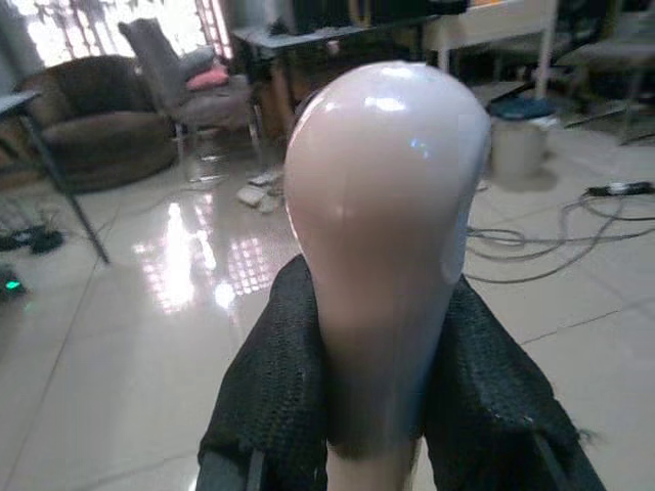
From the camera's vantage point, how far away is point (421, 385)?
7.0 centimetres

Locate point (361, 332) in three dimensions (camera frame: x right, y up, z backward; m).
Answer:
(0.004, -0.013, -0.061)

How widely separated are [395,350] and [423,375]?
0.034 ft

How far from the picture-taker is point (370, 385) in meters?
0.066

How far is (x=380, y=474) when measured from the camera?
0.085 meters

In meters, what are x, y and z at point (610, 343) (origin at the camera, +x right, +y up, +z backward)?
(0.627, -0.223, -0.939)

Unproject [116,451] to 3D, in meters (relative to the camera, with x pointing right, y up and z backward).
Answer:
(-0.461, -0.440, -0.879)

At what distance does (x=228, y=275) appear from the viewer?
1.364 metres

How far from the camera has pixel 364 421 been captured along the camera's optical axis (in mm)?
72

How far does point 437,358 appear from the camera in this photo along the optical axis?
0.239ft

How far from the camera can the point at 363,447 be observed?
7.8 centimetres

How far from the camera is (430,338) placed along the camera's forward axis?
0.064 meters

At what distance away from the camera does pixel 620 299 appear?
3.416 ft

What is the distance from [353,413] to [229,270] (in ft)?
4.486
